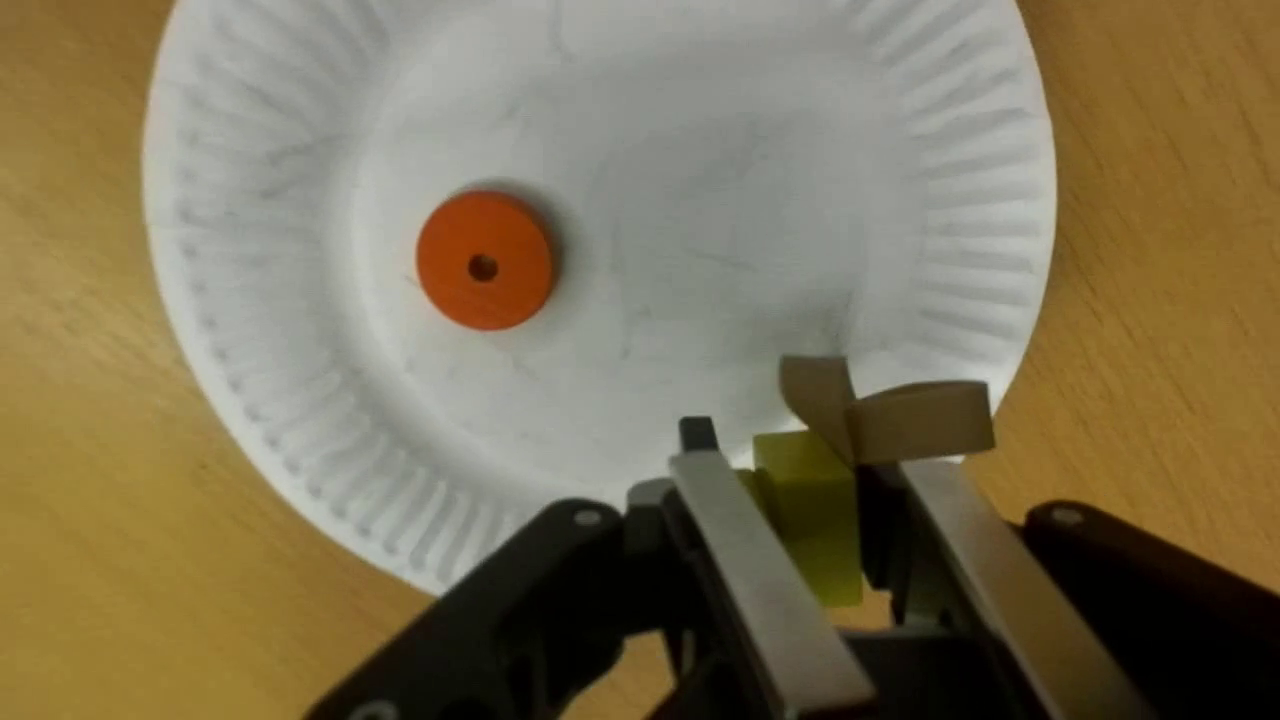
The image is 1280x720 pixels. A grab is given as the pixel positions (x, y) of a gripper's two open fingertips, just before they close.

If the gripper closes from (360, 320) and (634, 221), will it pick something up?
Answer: Yes

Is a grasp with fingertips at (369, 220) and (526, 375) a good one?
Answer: No

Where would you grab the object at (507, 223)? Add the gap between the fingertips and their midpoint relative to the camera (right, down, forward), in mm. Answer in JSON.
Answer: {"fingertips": [[406, 178], [571, 330]], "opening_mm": 59, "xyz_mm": [-42, -29, 200]}

